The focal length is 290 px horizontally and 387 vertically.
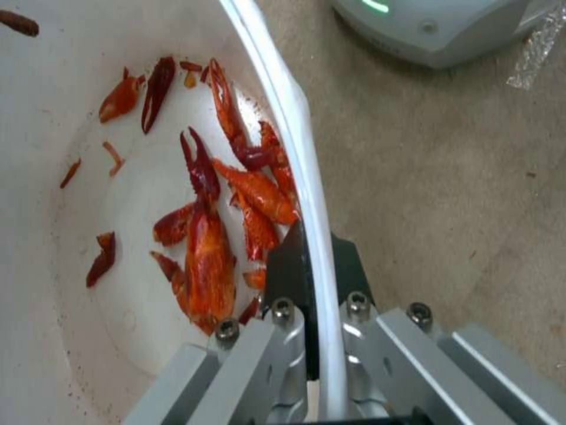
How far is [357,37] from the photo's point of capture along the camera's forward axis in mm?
750

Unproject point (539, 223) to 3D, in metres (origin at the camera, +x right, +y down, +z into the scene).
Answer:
(0.555, 0.014, 0.616)

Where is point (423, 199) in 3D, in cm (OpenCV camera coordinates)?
(34.3, -2.7, 69.6)

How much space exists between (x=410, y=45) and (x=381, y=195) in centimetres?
26.5

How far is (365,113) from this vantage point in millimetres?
745

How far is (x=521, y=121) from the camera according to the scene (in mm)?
624

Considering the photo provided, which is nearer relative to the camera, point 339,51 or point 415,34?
point 415,34

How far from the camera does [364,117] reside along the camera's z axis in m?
0.747

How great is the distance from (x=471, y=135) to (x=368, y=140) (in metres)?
0.231

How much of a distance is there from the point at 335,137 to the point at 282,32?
0.280m

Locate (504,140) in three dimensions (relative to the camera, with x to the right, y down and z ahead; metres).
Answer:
(0.496, -0.123, 0.637)

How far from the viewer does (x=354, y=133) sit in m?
0.755

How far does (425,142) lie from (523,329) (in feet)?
1.216

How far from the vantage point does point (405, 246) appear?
707 mm

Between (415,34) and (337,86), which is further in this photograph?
(337,86)

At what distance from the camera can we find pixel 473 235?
65.8 cm

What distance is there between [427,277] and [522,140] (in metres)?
0.301

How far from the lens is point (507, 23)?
52.5cm

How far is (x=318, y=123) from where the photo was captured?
0.787 meters

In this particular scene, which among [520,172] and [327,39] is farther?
[327,39]

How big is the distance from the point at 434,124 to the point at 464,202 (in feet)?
0.505
